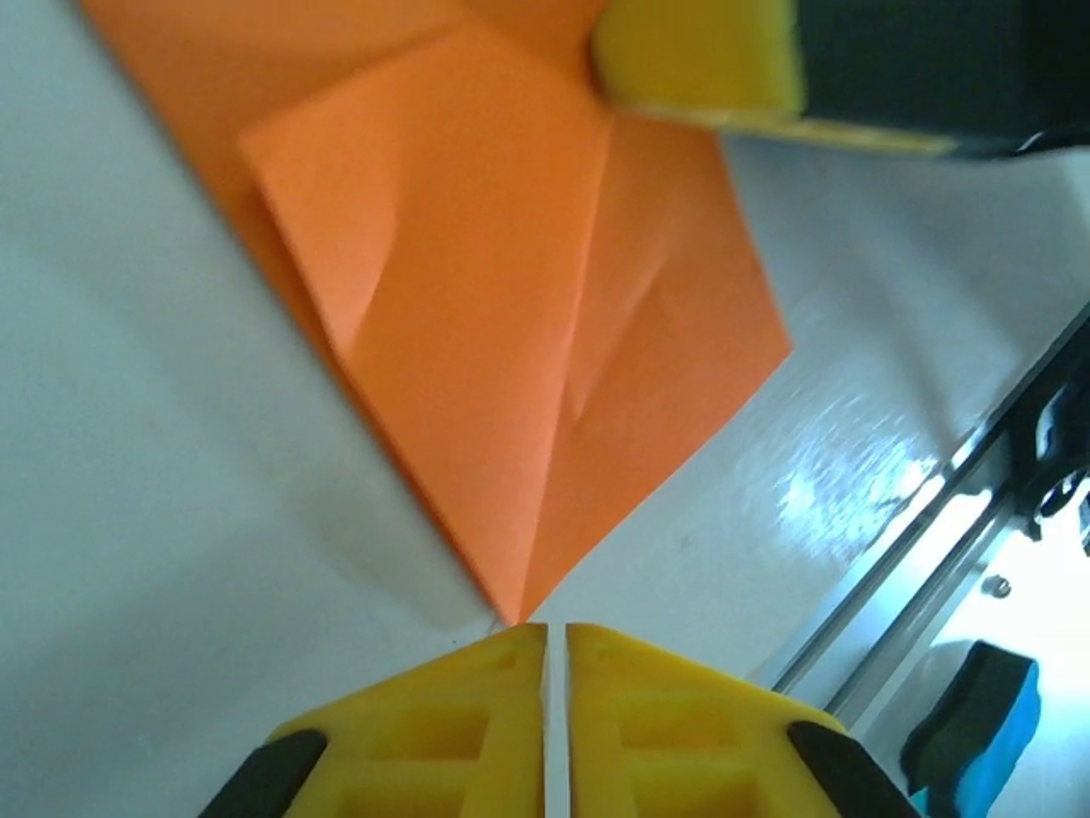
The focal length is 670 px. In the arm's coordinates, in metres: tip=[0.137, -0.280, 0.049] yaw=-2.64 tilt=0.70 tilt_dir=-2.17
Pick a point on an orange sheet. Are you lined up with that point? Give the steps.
Orange sheet: at (516, 263)
Going straight down, the gripper lands at: (436, 576)
Error right in the image ≈ 0.018 m
Error up in the image ≈ 0.056 m
Image right, in the arm's axes = (cos(yaw), sin(yaw)) = (cos(-2.64), sin(-2.64)) = (-0.877, -0.481)
Image up, in the arm's axes = (-sin(yaw), cos(yaw)) = (0.481, -0.877)
Move = error right × image right + error up × image up = 0.018 × (-0.877, -0.481) + 0.056 × (0.481, -0.877) = (0.011, -0.058) m
Goal = tip + move = (0.137, -0.280) + (0.011, -0.058) = (0.148, -0.338) m
Distance to move = √(0.011² + (-0.058)²) = 0.059 m
Lined up (within 0.02 m)? 0.059 ≥ 0.02, so no
